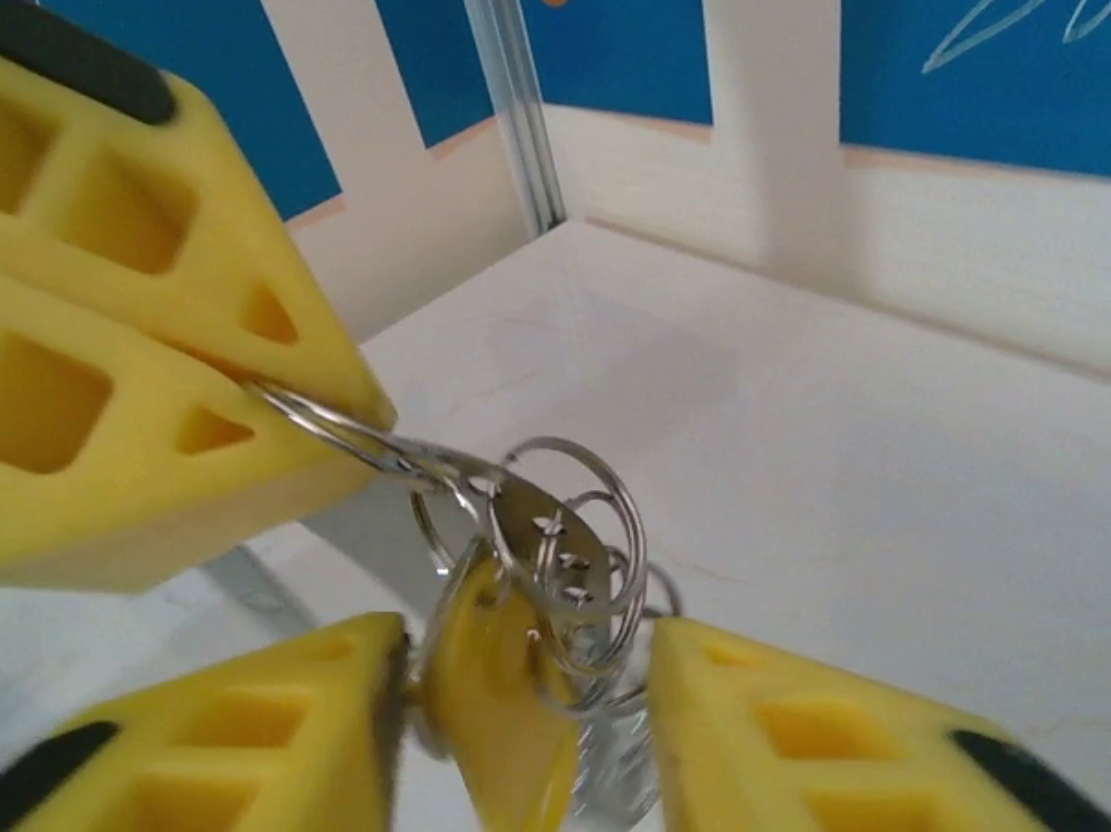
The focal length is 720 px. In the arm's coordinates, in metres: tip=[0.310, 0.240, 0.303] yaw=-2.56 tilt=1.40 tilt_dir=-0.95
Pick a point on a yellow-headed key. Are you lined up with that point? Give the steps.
Yellow-headed key: at (491, 722)
Where the gripper would land if it went straight down: (530, 649)
Gap right in the image ≈ -0.006 m
Gap up in the image ≈ -0.008 m
Image right, in the arm's axes = (cos(yaw), sin(yaw)) = (cos(-2.56), sin(-2.56)) = (-0.836, -0.549)
Image up, in the arm's axes = (-sin(yaw), cos(yaw)) = (0.549, -0.836)
Move = gap right × image right + gap up × image up = -0.006 × (-0.836, -0.549) + (-0.008) × (0.549, -0.836) = (0.001, 0.010) m
Goal = tip + move = (0.310, 0.240) + (0.001, 0.010) = (0.311, 0.250) m
Length of the move = √(0.001² + 0.010²) = 0.010 m
Lined up (within 0.02 m)? 0.010 < 0.02, so yes
